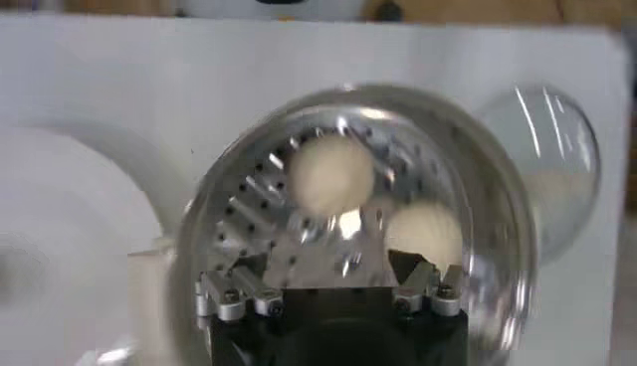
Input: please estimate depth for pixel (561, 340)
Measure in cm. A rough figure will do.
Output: Around 59 centimetres
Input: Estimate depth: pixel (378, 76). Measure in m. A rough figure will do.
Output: Around 0.45 metres
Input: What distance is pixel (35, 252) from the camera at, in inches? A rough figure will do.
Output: Around 15 inches
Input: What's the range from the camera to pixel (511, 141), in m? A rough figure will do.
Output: Around 0.51 metres
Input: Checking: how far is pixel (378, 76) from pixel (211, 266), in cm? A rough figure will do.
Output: Around 33 centimetres
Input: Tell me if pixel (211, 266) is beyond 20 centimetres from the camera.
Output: Yes
